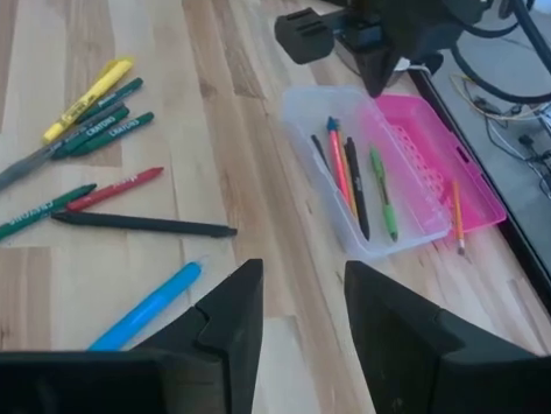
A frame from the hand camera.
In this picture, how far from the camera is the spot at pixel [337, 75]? From the viewpoint of this photo, the spot at pixel [337, 75] is 566 millimeters away.
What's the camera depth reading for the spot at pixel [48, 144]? In this image, the depth of the spot at pixel [48, 144] is roughly 307 millimeters.
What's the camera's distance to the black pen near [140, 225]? Looking through the camera, the black pen near [140, 225] is about 300 millimeters away.
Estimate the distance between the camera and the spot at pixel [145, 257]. From the viewpoint of this photo, the spot at pixel [145, 257] is 293 millimeters away.
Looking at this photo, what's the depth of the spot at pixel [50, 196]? The distance between the lens and the spot at pixel [50, 196] is 286 millimeters.
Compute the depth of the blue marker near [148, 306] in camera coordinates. The camera sees the blue marker near [148, 306] at a depth of 264 millimeters.
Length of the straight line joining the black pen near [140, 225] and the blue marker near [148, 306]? The real-world distance between the black pen near [140, 225] and the blue marker near [148, 306] is approximately 68 millimeters.
